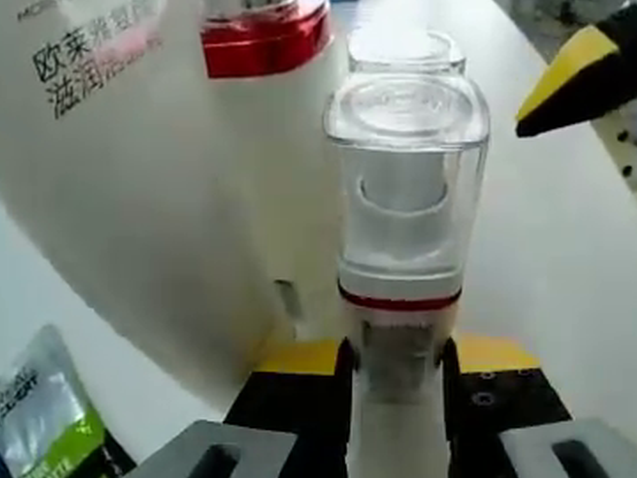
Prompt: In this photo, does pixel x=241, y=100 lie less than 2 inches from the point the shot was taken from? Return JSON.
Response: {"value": false}

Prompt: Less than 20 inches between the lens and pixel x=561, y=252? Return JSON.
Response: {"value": true}

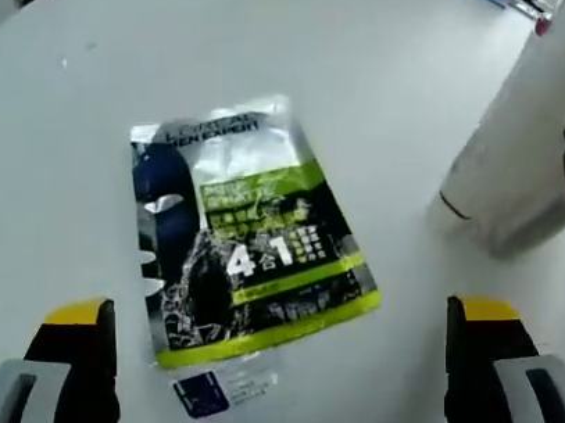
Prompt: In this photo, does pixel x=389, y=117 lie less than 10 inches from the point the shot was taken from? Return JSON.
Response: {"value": true}

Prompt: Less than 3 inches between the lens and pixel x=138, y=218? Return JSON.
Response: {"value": false}

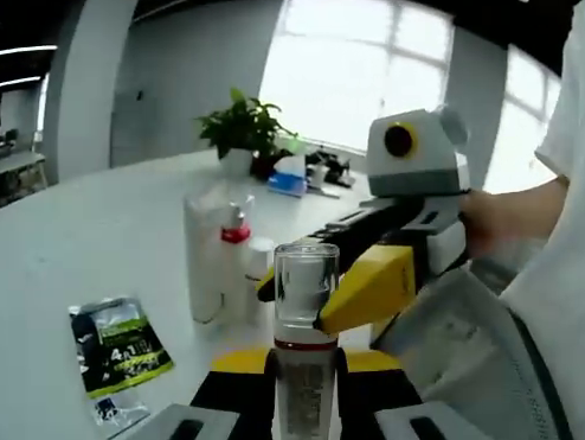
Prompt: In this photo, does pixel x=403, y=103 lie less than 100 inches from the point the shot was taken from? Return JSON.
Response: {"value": true}

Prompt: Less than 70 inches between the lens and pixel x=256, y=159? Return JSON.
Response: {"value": true}

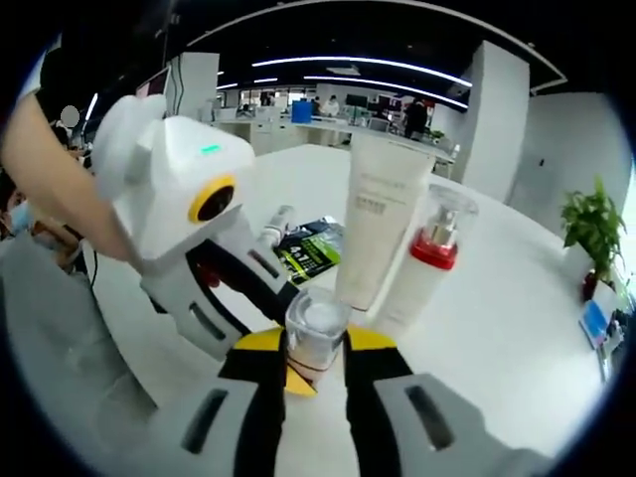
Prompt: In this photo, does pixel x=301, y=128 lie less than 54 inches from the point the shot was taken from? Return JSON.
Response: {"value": false}

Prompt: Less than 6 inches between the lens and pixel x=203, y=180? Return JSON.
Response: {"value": true}

